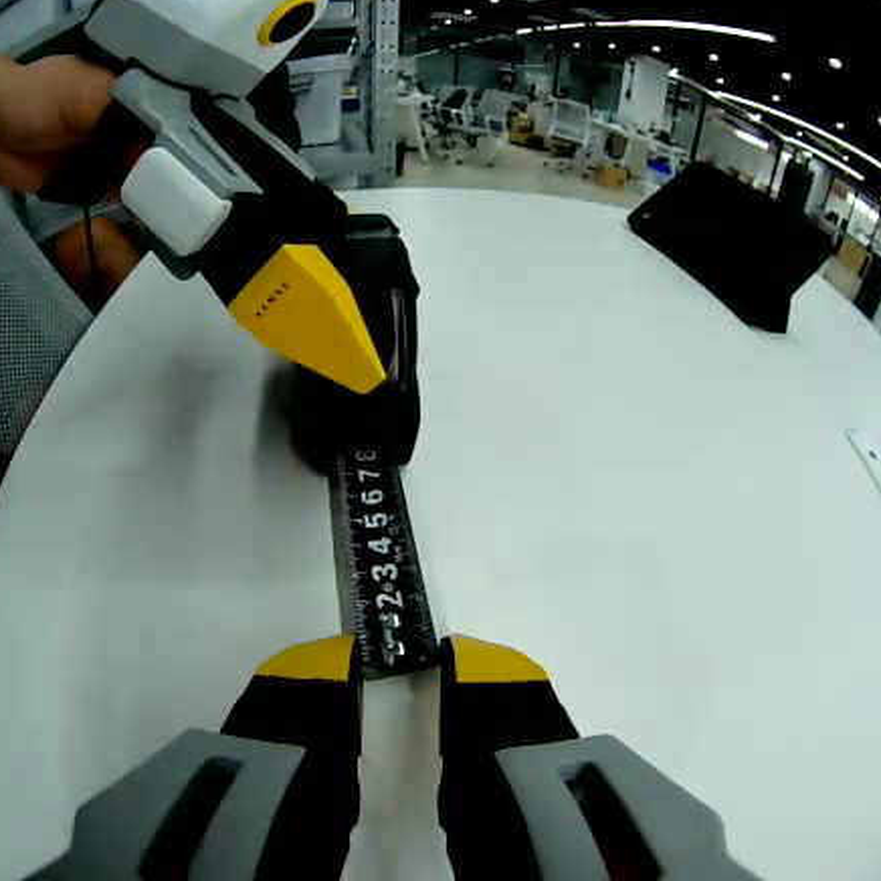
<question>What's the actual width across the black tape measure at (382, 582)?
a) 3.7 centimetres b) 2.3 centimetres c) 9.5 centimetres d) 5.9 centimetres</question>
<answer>b)</answer>
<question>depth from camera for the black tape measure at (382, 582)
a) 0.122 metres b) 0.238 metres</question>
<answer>a)</answer>
